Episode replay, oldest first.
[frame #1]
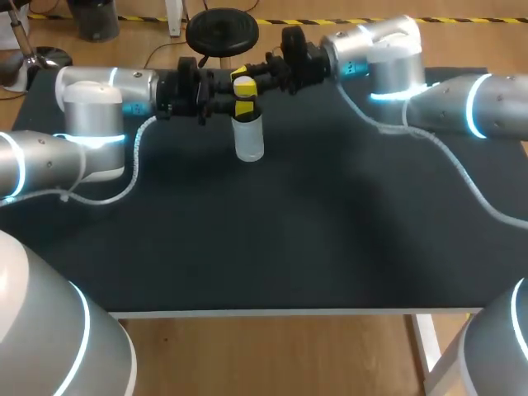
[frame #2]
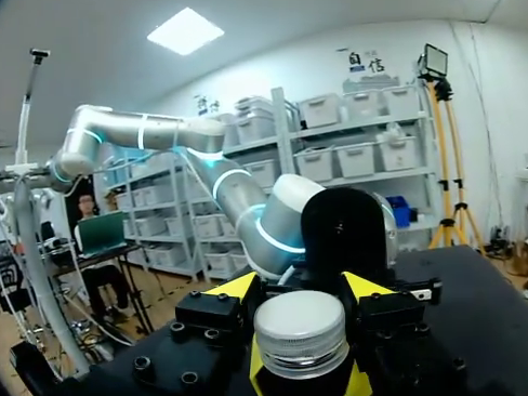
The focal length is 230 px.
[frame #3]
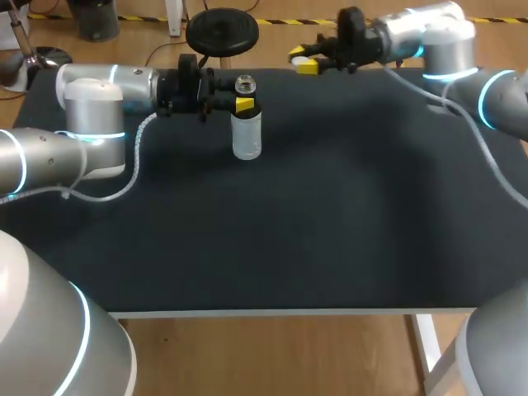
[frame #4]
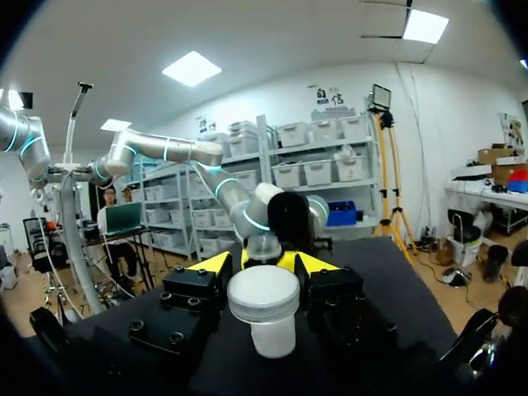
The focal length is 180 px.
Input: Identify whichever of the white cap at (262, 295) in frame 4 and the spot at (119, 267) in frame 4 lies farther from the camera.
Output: The spot at (119, 267) in frame 4
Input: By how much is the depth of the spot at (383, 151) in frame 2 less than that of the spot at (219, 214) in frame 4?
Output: 0.62 meters
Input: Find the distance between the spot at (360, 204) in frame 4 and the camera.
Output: 2.00 meters
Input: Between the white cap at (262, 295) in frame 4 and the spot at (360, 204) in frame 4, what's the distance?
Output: 2.24 meters
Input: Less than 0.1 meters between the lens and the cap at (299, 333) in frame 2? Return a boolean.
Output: True
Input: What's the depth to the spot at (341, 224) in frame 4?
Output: 1.78 meters
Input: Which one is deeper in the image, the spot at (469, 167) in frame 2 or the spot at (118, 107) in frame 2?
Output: The spot at (118, 107) in frame 2
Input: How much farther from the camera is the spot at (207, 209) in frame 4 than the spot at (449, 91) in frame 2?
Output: 0.99 meters
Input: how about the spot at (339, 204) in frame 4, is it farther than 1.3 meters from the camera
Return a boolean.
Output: True
